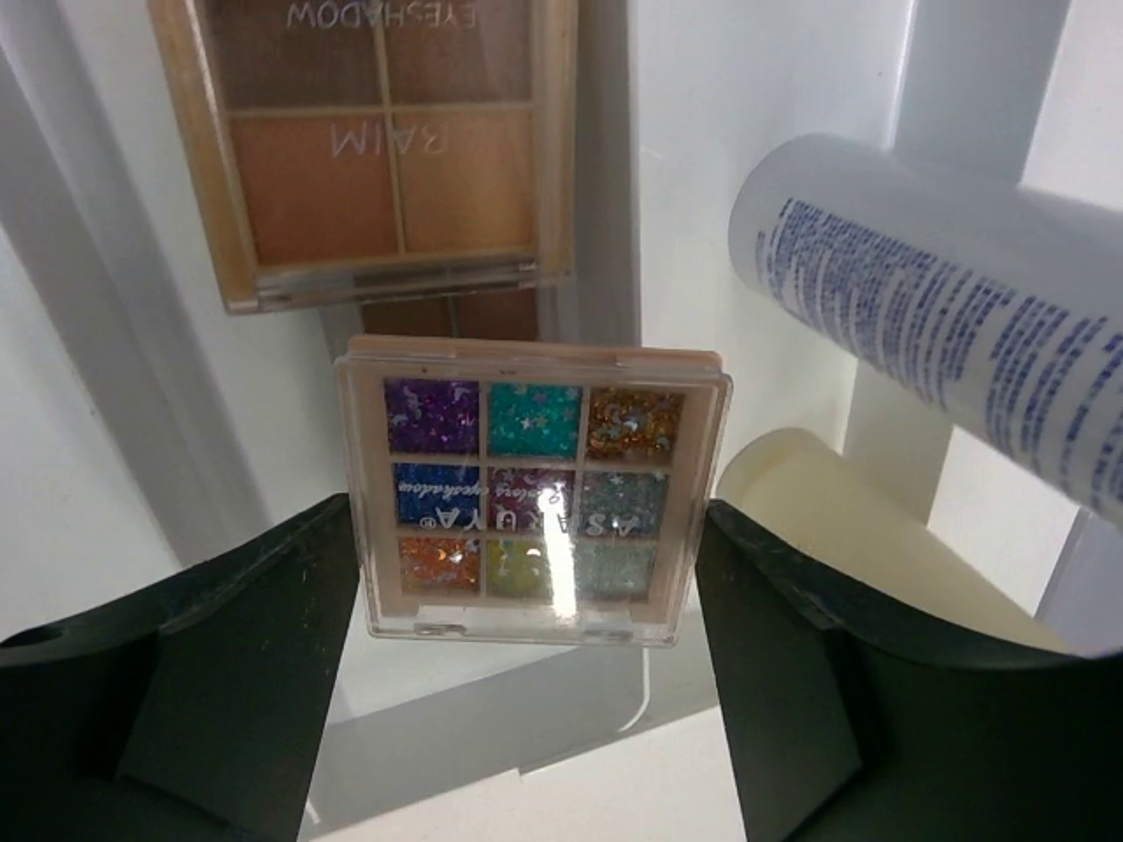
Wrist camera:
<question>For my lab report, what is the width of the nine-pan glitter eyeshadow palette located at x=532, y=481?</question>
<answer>6.9 centimeters.</answer>
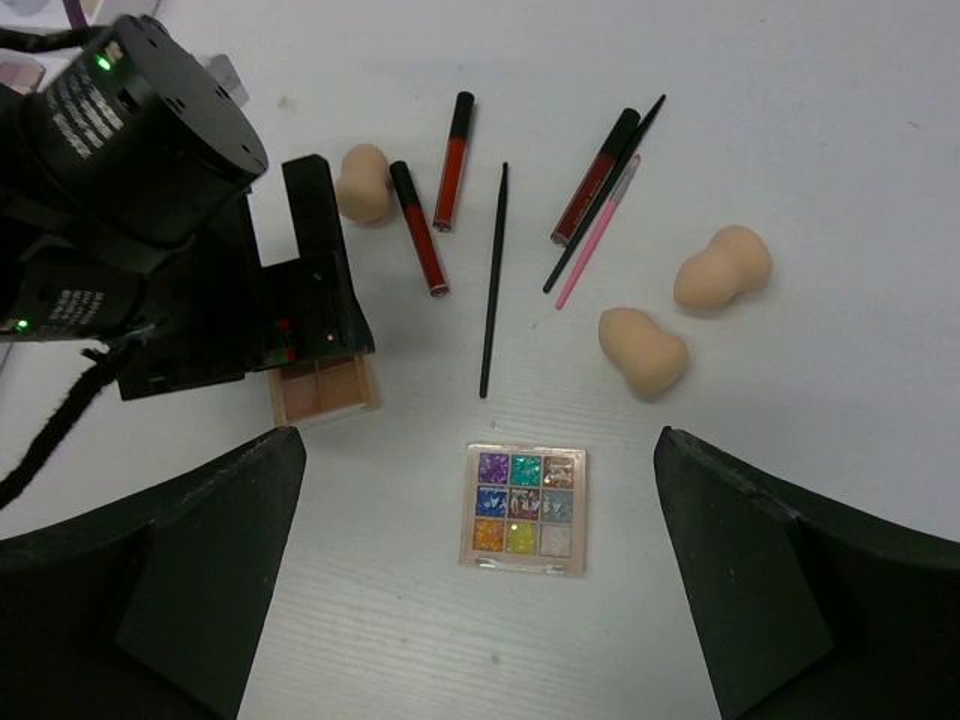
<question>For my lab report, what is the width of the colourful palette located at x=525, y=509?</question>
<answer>6.8 centimeters.</answer>
